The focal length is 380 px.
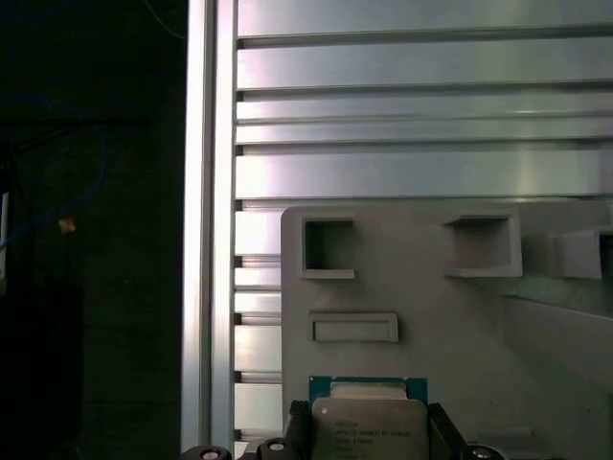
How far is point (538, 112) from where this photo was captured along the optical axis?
0.843 ft

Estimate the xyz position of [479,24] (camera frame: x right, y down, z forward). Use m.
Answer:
(0.119, -0.147, 0.262)

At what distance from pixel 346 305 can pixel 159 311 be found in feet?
3.10

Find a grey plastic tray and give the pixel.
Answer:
[431, 316]

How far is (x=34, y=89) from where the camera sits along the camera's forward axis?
1136 millimetres

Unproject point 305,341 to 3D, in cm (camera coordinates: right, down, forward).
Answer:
(-0.2, 7.0, 24.9)

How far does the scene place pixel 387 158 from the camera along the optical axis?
0.857 feet

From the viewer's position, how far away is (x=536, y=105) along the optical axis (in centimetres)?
25.7

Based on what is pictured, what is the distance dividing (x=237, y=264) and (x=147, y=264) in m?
0.91

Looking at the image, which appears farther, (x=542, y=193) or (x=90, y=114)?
(x=90, y=114)

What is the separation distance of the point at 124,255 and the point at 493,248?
106.9cm

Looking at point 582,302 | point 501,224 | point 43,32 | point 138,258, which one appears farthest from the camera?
point 43,32

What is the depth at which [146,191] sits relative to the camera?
3.586 ft

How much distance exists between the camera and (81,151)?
1109mm

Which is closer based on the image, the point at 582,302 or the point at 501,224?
the point at 501,224

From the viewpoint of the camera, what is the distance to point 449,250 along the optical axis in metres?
0.25

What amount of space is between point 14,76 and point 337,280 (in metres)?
1.38

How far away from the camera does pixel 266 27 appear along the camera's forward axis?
27.2 cm
